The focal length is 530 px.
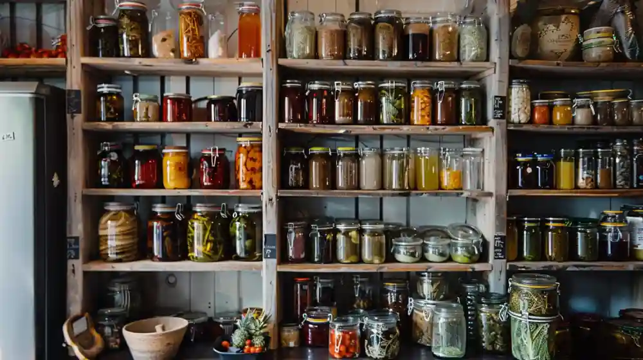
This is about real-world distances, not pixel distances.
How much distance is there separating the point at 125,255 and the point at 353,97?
45.1 inches

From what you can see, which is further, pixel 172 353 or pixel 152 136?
pixel 152 136

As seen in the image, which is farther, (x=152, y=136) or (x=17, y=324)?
(x=152, y=136)

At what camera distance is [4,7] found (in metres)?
2.37

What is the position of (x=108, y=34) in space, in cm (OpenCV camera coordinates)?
(-87, -60, 218)

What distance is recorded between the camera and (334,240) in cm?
223

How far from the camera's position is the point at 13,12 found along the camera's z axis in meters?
2.38

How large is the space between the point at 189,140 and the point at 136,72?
0.37m

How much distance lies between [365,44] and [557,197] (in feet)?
3.71

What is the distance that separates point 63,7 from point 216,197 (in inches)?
43.0

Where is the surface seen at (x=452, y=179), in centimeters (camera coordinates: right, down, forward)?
(55, 0, 224)

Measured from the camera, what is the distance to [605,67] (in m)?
2.17

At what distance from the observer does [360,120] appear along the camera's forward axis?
2.20m

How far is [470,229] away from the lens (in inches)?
89.0

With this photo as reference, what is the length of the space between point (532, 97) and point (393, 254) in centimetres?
98

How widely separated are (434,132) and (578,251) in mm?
786

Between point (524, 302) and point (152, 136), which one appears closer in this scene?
point (524, 302)

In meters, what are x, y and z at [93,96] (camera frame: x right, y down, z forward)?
(-0.97, -0.35, 2.26)

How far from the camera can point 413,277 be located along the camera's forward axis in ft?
8.06

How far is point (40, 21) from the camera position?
7.82ft

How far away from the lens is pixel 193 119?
2396mm
